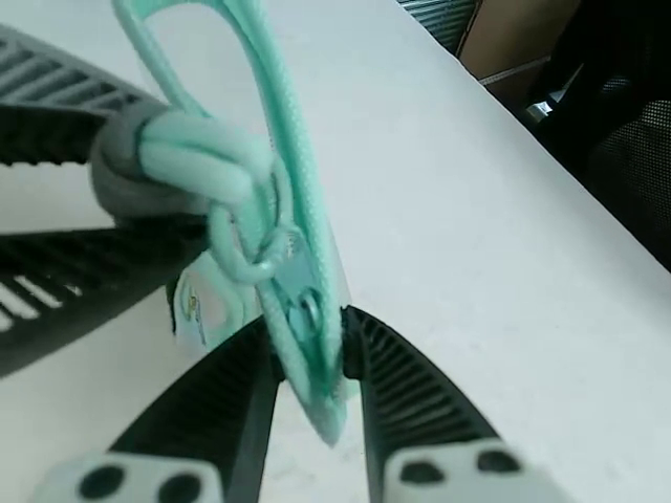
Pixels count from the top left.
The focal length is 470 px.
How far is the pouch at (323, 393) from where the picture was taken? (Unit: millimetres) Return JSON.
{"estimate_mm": 127}
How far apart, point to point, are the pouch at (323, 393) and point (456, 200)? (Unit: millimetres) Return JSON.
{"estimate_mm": 282}
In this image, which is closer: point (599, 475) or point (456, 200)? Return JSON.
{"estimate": "point (599, 475)"}
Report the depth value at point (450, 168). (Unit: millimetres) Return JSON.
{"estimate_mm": 395}
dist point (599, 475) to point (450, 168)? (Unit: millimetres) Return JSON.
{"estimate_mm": 244}
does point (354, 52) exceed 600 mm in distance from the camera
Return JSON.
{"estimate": false}
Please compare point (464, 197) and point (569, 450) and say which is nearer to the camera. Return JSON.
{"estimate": "point (569, 450)"}
